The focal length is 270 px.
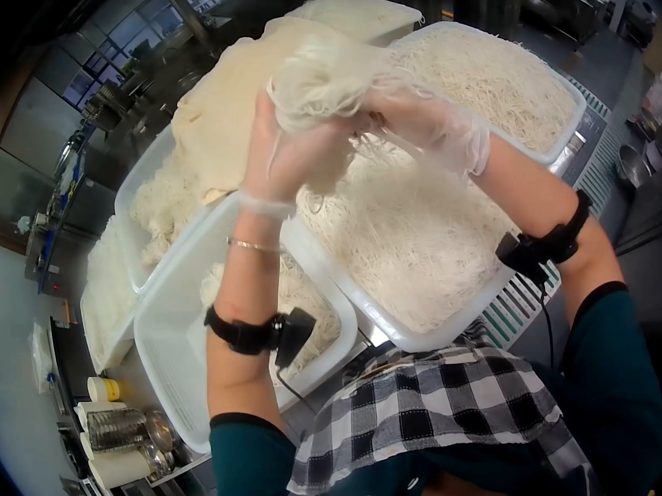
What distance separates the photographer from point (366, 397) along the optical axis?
0.739ft

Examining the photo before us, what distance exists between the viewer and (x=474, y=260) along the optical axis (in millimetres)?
388

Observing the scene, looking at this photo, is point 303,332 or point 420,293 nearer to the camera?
point 303,332

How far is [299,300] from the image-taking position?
1.886 ft

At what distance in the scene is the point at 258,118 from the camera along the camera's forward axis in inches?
7.93

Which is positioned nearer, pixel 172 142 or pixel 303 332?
pixel 303 332

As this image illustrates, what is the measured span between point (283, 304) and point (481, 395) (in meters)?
0.466

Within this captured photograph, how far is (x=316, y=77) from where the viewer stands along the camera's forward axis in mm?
172

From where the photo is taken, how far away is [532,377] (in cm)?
16.4

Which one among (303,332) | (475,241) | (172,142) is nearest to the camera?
(303,332)

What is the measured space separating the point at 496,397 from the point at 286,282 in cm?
50.1

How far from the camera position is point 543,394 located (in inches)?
5.47

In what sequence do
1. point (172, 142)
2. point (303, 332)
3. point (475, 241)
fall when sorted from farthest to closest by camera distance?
point (172, 142) > point (475, 241) > point (303, 332)

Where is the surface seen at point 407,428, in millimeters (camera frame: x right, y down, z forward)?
(55, 136, 160)

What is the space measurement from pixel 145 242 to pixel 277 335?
73.6cm

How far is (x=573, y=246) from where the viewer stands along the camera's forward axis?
17.3 centimetres

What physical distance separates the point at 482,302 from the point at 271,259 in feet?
1.104

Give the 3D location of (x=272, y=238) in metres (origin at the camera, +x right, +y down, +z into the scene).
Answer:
(-0.052, -0.008, 0.233)

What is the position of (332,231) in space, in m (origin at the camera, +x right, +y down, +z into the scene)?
(0.003, -0.031, 0.495)

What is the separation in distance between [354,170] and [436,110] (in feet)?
1.002

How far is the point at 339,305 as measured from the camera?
43.7 centimetres

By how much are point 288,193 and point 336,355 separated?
30.7 centimetres
